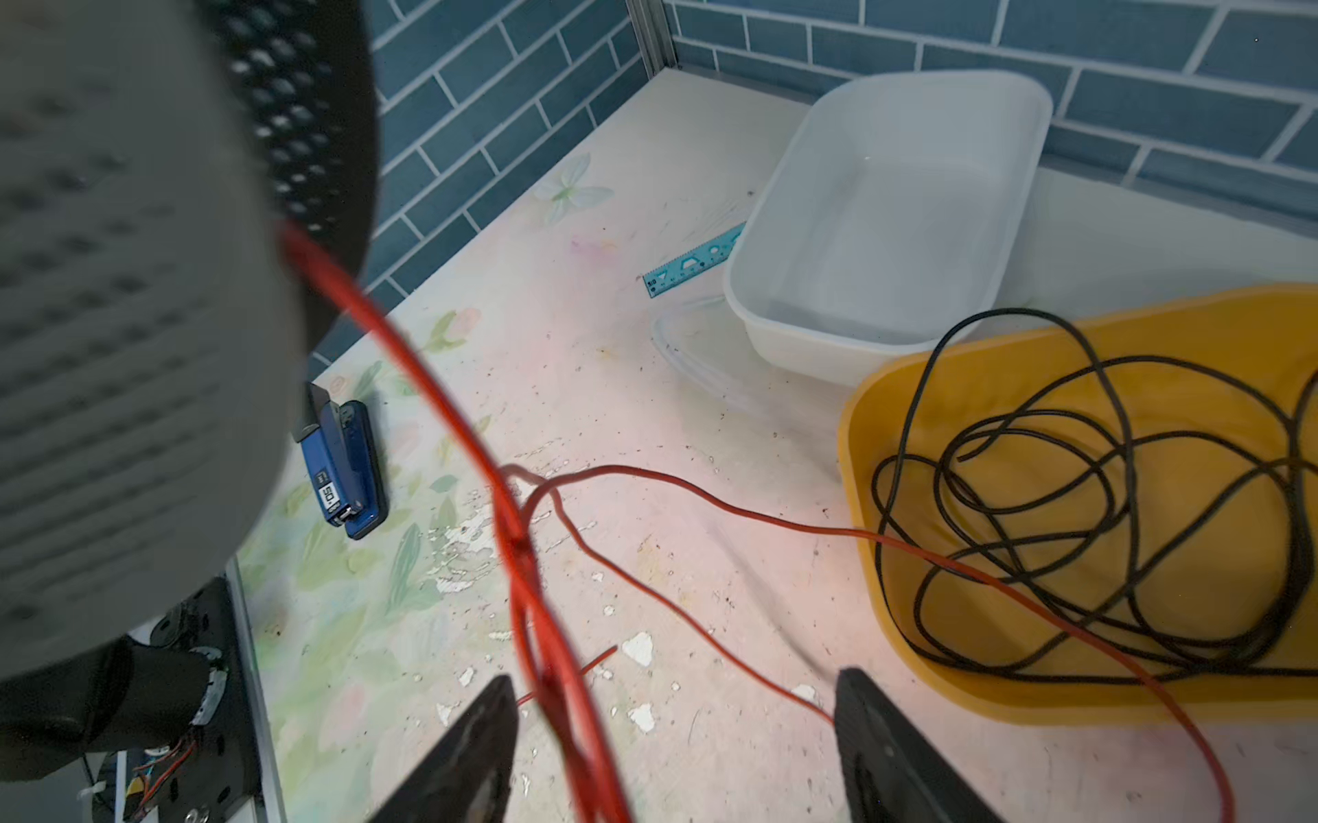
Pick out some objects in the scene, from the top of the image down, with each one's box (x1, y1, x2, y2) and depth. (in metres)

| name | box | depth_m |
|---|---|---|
| white plastic container | [725, 71, 1052, 385] | 0.384 |
| teal ruler | [643, 223, 745, 298] | 0.433 |
| black cable | [870, 309, 1318, 684] | 0.267 |
| blue stapler | [293, 383, 388, 539] | 0.412 |

